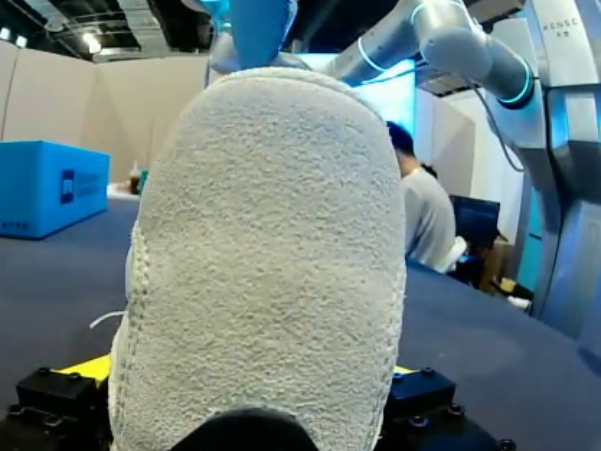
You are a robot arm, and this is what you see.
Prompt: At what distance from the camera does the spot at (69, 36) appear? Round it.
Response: 148 inches

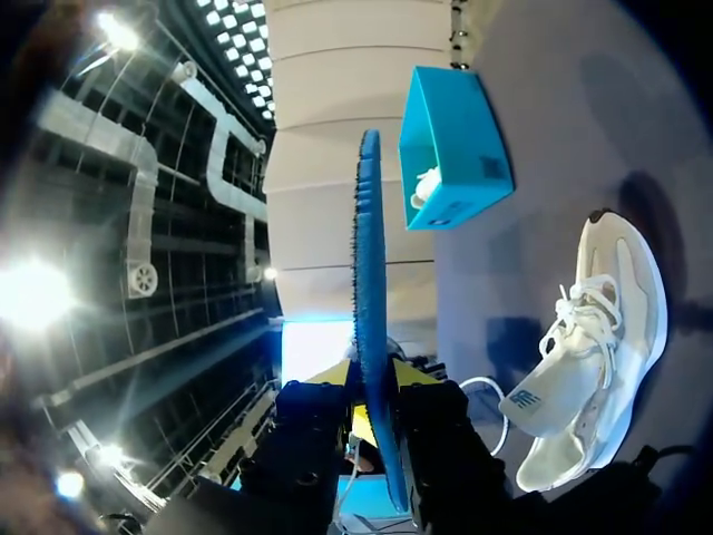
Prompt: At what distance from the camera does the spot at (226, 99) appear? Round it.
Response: 169 inches

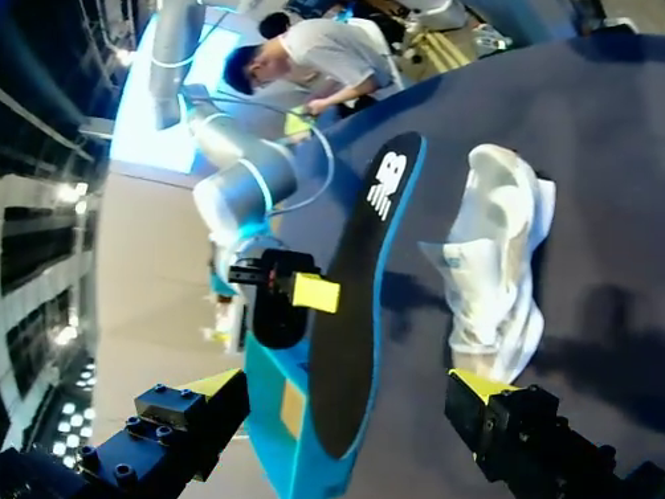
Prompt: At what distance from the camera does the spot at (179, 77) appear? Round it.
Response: 17 inches

